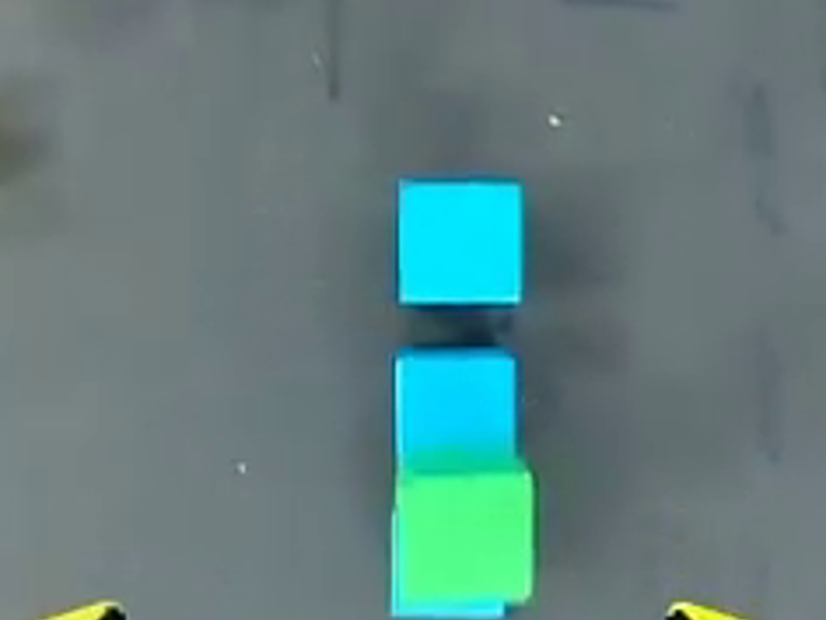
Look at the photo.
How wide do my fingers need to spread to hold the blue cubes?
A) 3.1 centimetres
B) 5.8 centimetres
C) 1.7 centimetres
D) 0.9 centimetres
A)
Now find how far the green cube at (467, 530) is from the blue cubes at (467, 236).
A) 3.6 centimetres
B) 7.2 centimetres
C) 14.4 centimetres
B)
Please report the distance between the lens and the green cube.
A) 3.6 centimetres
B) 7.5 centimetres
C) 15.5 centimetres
C)
